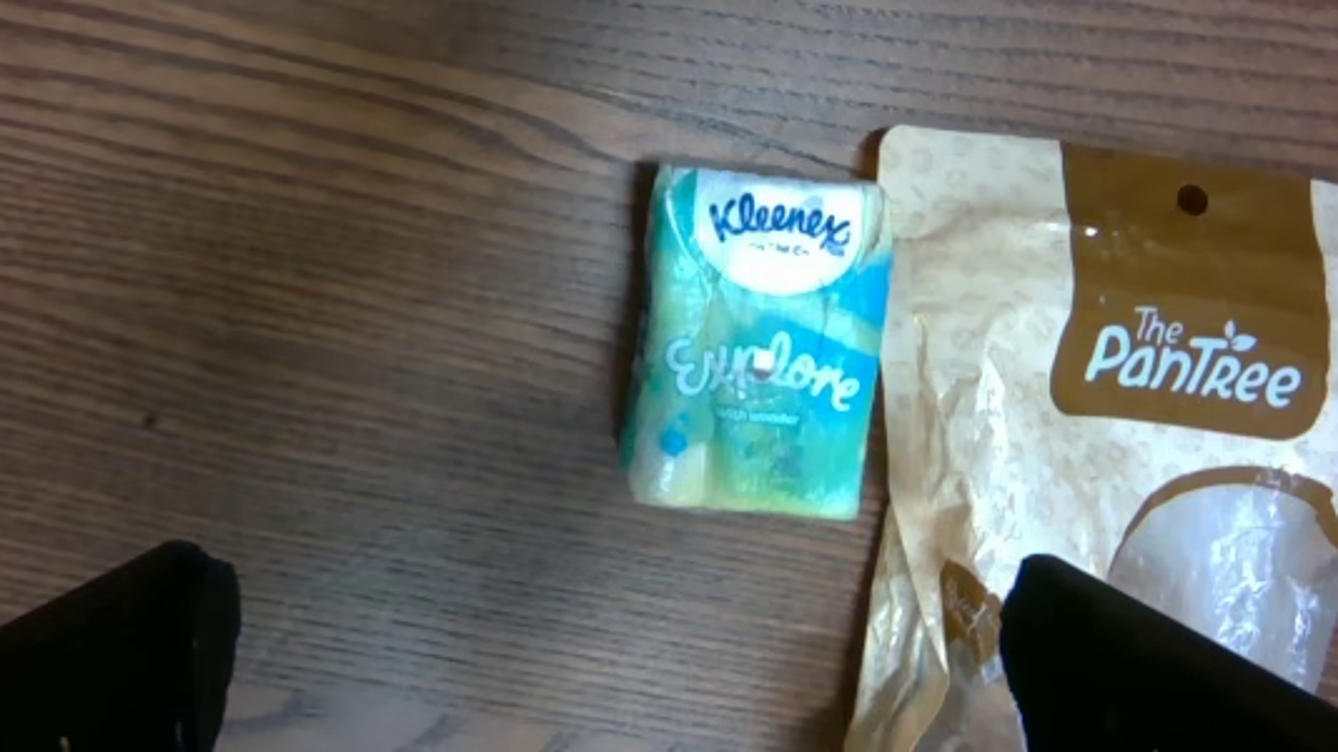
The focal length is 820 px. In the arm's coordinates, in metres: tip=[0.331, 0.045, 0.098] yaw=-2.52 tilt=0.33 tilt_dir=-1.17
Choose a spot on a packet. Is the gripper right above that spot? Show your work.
Packet: at (1146, 354)
Where the gripper would land: (575, 383)
Offset right in the picture: about 0.129 m
Offset up in the picture: about 0.012 m
Picture right, in the arm's axes = (cos(yaw), sin(yaw)) = (cos(-2.52), sin(-2.52)) = (-0.813, -0.582)
Picture up, in the arm's axes = (-sin(yaw), cos(yaw)) = (0.582, -0.813)
Move = offset right * picture right + offset up * picture up = 0.129 * (-0.813, -0.582) + 0.012 * (0.582, -0.813) = (-0.098, -0.085) m
New position = tip + move = (0.331, 0.045) + (-0.098, -0.085) = (0.233, -0.040) m
Length of the move = sqrt((-0.098)^2 + (-0.085)^2) = 0.130 m
Lined up (within 0.02 m)? 0.130 >= 0.02, so no
